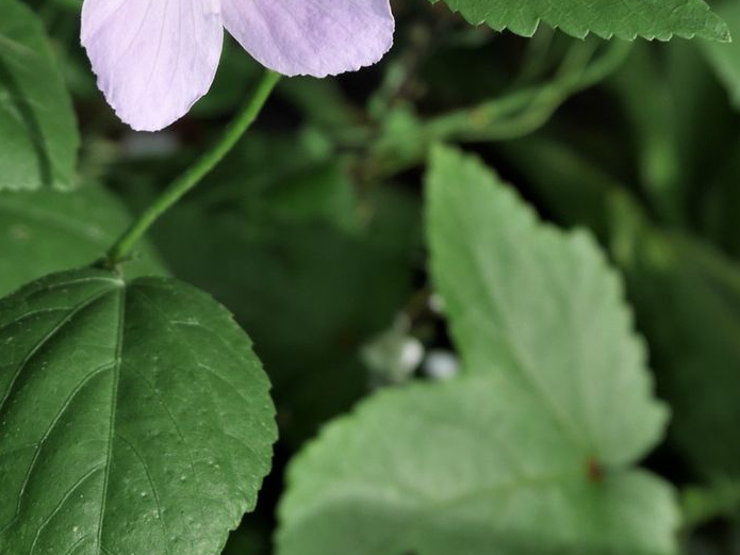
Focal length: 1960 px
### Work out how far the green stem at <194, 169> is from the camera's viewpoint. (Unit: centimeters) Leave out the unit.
37

